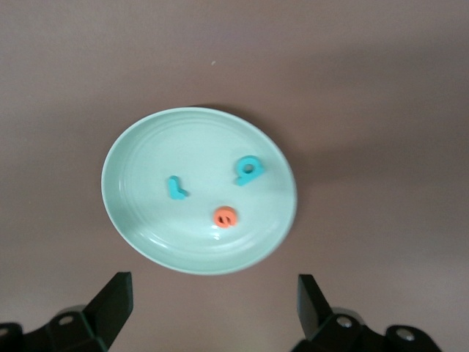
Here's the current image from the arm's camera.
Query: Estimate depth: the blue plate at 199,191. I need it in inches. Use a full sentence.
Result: From the lens, the blue plate at 199,191 is about 12.2 inches away.
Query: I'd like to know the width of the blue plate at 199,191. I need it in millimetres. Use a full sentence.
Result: The true width of the blue plate at 199,191 is 198 millimetres.
